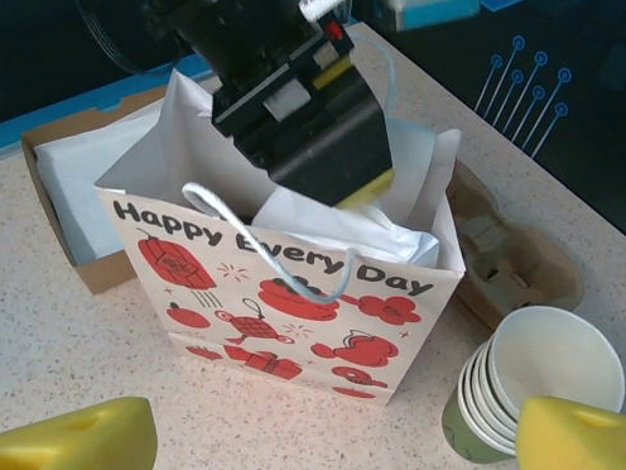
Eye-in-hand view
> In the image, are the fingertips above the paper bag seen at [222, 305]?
no
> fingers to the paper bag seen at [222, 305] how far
28.3 cm
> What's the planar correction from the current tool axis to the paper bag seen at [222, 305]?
left 8.0 cm and down 13.3 cm
